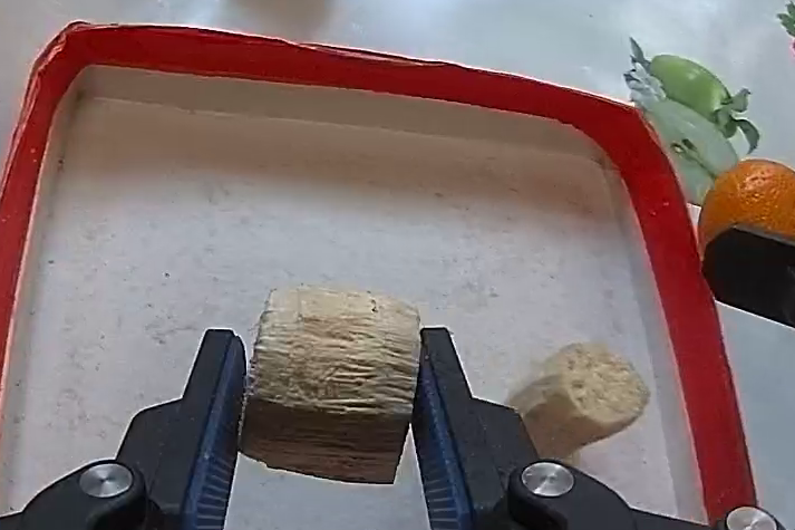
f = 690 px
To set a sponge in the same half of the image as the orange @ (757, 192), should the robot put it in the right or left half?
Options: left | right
right

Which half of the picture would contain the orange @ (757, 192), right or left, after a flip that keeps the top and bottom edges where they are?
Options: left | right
left

